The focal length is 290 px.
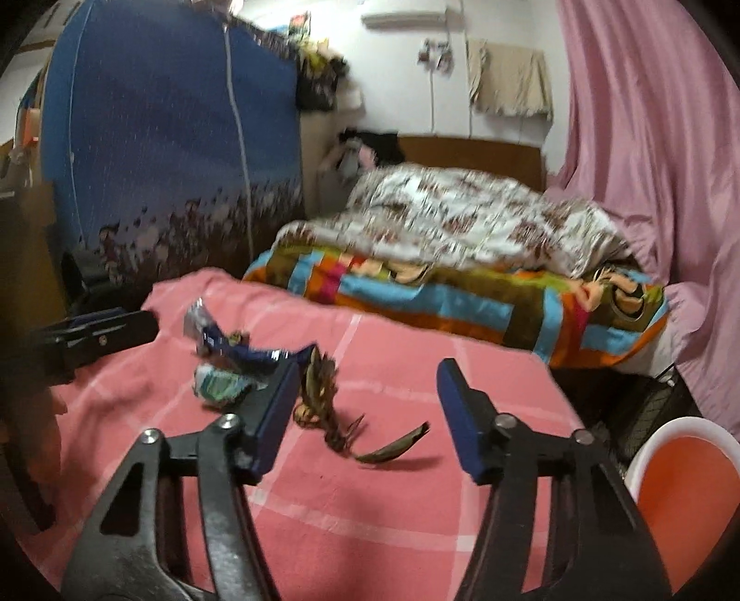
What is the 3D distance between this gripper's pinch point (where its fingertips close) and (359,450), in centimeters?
5.9

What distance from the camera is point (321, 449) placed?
148 mm

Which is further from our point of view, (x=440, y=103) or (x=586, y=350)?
(x=440, y=103)

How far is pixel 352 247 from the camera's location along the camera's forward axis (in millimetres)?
773

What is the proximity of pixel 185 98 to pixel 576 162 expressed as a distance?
6.826 ft

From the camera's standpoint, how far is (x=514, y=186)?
135.5 centimetres

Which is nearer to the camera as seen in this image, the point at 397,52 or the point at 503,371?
the point at 503,371

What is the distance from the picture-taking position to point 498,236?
73.9 centimetres

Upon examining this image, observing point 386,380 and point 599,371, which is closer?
point 386,380

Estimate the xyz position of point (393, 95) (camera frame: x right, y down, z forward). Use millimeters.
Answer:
(266, -1833, 2152)

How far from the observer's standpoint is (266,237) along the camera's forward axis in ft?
4.783

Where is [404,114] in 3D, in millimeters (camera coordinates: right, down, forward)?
(370, -1641, 2217)

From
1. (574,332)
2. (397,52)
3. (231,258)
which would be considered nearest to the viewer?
(574,332)

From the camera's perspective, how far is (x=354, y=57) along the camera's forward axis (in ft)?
6.692

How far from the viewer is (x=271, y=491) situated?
0.384 feet

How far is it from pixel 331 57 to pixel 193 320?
2.714m

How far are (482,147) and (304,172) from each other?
5.051ft

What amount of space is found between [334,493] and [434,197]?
1191 mm

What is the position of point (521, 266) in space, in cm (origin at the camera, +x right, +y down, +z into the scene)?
(41.5, -7.2, 66.8)

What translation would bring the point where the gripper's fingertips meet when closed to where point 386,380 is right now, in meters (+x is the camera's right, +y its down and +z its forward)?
(0.015, 0.029, 0.078)

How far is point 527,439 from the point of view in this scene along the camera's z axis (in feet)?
0.205

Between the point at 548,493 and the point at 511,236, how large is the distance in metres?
0.728

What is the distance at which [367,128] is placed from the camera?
2.350m

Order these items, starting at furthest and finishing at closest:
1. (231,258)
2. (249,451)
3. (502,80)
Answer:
(502,80) → (231,258) → (249,451)

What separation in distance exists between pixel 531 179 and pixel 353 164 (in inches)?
61.73

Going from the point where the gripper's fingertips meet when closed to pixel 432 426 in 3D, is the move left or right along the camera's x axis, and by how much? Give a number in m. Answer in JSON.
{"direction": "right", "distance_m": 0.043}

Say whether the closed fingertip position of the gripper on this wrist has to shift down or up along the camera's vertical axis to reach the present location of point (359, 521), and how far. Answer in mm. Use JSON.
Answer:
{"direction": "down", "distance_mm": 76}
